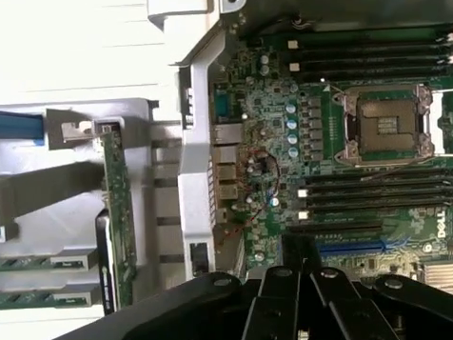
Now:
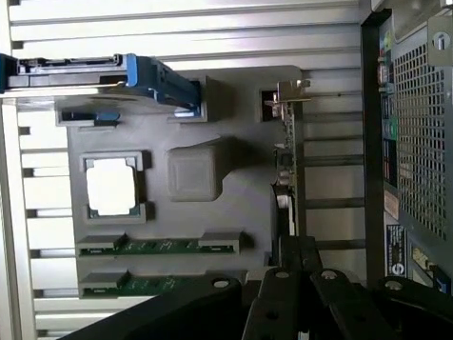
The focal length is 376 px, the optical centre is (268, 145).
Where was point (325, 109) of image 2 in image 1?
[174, 135]
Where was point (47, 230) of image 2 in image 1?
out of view
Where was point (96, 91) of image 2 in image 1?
out of view
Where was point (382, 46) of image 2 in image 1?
hidden
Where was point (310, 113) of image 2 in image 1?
[159, 139]
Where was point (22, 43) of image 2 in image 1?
out of view
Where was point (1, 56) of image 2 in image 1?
out of view
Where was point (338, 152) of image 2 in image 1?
hidden
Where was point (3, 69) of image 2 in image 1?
out of view
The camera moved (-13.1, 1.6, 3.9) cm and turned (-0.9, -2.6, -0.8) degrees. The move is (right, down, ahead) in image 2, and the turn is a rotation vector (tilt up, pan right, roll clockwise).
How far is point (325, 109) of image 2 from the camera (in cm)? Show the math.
In image 1: (174, 135)
Lens distortion: small
Corrected for the turn = (174, 135) rotated by (0.9, 2.6, 0.8) degrees = (192, 128)
Disparity in x = 192 − 325 = -133 px
Pixels from centre = 192 − 268 = -76 px
Depth = (focal length × move right − pixels from centre × move ahead) / disparity = (376 × (-13.1) − (-76) × 3.9) / (-133) = (-4925.6 − (-296.4)) / (-133) = -4629.2 / (-133) = 34.8 cm
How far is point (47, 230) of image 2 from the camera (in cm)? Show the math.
In image 1: out of view, so can't triangulate
Estimated depth ≈ 36.0 cm
